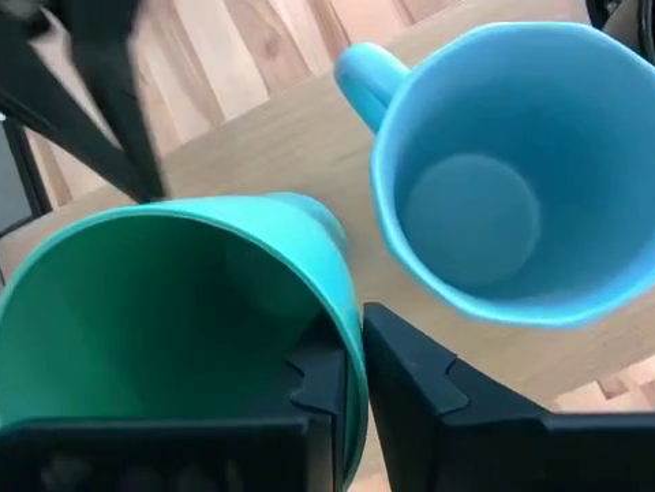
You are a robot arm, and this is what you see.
camera range to the upright light blue mug at (x=530, y=178) (cm): 20
pixel (x=227, y=387) range from camera (cm): 14
the green cup at (x=161, y=315) depth value (cm): 14
depth reading for pixel (x=53, y=127) (cm): 14
depth separation pixel (x=382, y=362) to pixel (x=558, y=215) (cm): 10
depth to pixel (x=27, y=339) (cm): 10
